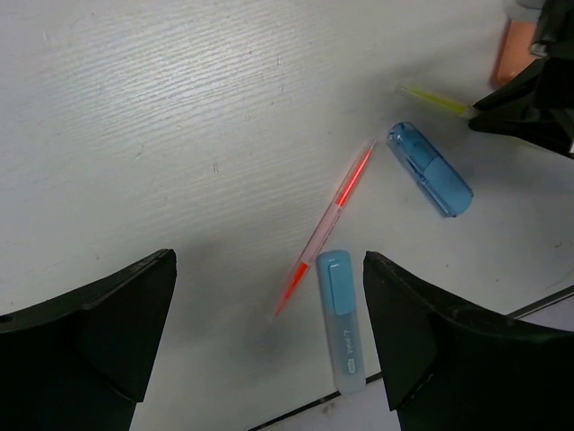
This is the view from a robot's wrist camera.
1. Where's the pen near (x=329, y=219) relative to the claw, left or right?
Going by the photo, right.
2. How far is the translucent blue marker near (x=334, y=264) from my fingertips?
The fingertips are 11.3 centimeters from the translucent blue marker near (x=334, y=264).
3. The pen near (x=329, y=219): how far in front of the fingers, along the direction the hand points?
8.2 centimeters ahead.
